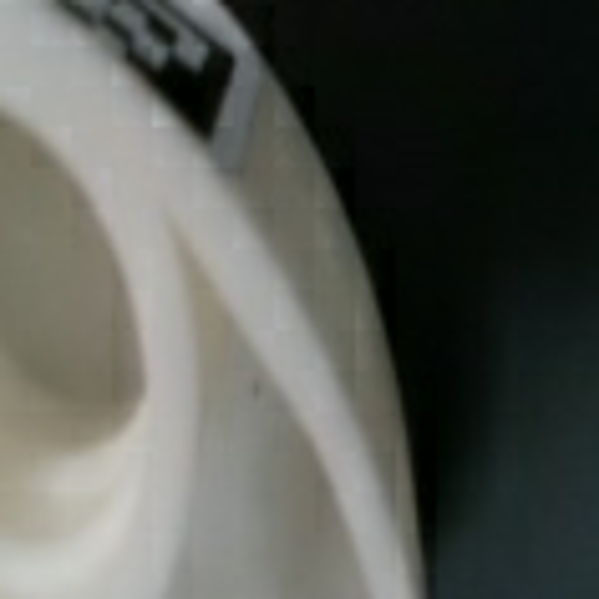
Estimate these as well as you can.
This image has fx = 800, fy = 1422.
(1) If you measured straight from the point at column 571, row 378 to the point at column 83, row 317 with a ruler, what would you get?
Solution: 5.5 cm
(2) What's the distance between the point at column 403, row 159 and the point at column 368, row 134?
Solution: 0.4 cm
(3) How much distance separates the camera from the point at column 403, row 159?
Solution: 8.9 cm
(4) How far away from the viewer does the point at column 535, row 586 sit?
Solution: 9.9 cm
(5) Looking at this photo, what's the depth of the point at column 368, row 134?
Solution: 8.8 cm
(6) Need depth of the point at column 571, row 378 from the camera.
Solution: 9.4 cm
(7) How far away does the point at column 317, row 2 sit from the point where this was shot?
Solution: 8.5 cm
